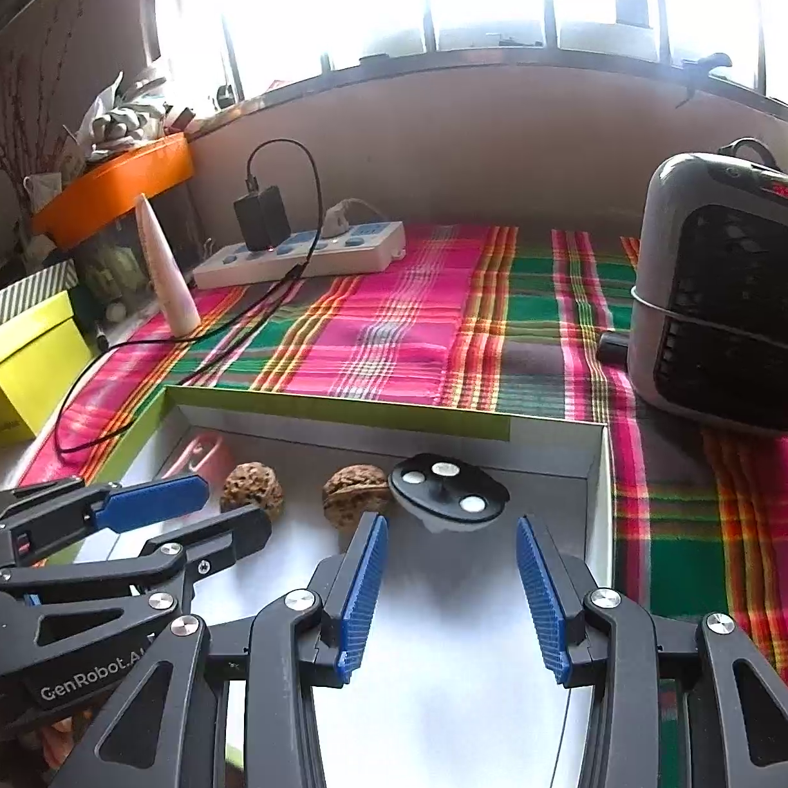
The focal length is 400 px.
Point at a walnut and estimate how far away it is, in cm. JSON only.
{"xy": [355, 490], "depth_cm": 14.7}
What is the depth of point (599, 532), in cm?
12.3
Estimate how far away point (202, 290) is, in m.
0.392
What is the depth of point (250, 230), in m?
0.355
